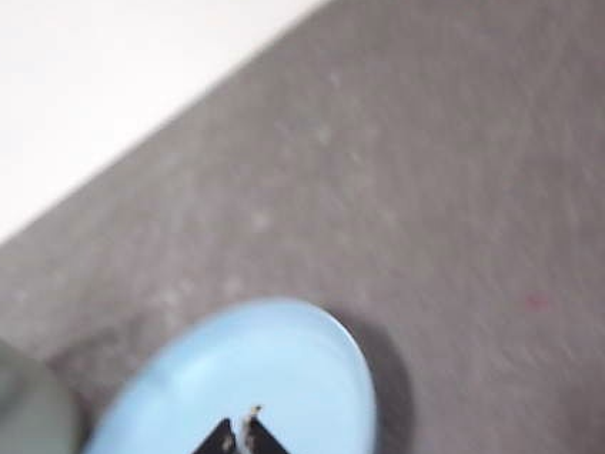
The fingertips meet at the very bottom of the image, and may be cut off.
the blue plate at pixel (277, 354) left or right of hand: right
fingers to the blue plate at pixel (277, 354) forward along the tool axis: 22.0 cm
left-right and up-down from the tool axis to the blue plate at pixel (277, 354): right by 2.2 cm, down by 8.5 cm
